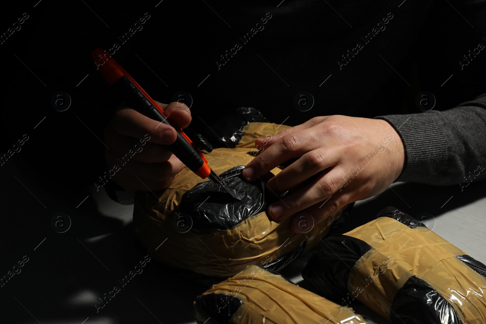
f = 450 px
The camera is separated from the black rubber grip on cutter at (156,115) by 38.3 cm.
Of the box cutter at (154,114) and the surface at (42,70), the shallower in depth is the box cutter at (154,114).
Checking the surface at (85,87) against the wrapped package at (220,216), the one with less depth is the wrapped package at (220,216).
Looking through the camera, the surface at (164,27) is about 55.9 cm away.
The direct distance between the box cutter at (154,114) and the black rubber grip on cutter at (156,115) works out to 0.2 cm.
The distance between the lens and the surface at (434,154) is 47.1 cm.
